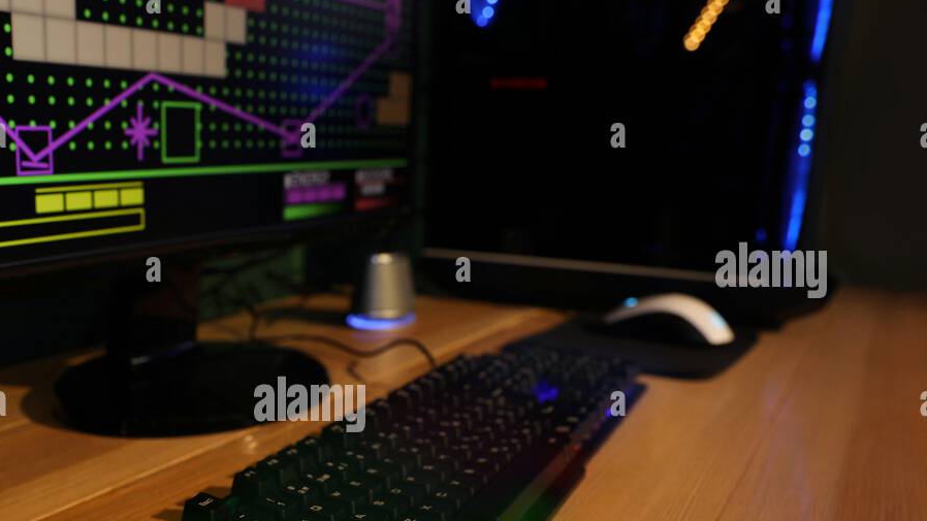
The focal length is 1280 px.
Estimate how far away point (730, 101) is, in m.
1.195
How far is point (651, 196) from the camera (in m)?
1.257
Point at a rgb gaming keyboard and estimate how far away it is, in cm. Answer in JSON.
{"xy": [411, 491], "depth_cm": 62.9}
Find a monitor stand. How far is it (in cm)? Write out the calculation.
Location: (171, 366)
Edges: (59, 378), (319, 364)
Size in the image = √((319 − 59)² + (378 − 364)²) = 260 px
True size ≈ 18.0 cm
Depth = focal length × true size / size in the image = 1280 × 18.0 / 260 = 88.6 cm
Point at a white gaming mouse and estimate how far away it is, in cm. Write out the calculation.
Location: (671, 320)
Edges: (605, 316), (733, 330)
Size in the image = √((733 − 605)² + (330 − 316)²) = 129 px
True size ≈ 11.4 cm
Depth = focal length × true size / size in the image = 1280 × 11.4 / 129 = 113.1 cm
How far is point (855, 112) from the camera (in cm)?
152.0
